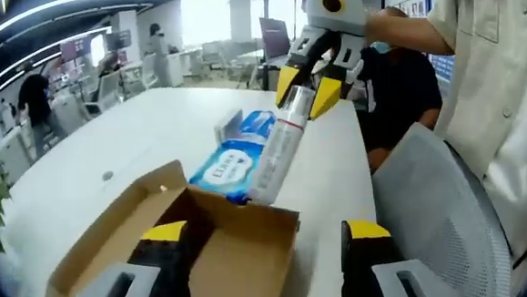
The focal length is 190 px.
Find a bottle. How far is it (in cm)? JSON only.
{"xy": [284, 139], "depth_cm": 18.0}
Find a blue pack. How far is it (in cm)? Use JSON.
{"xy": [226, 174], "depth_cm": 33.2}
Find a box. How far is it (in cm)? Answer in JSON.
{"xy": [239, 268], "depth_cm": 21.8}
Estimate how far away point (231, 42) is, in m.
4.31
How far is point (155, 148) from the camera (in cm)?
47.2
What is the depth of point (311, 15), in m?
0.20
